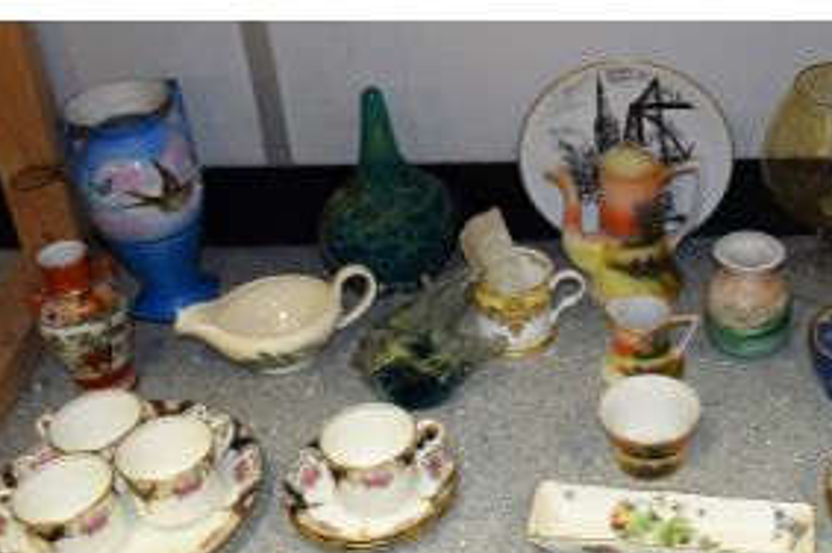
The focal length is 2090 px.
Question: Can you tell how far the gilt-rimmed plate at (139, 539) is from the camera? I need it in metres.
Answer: 1.75 metres

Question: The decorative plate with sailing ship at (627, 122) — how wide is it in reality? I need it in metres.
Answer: 0.21 metres

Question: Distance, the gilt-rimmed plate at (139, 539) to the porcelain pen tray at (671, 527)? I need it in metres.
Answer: 0.45 metres

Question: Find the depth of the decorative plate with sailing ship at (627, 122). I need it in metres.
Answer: 2.04 metres

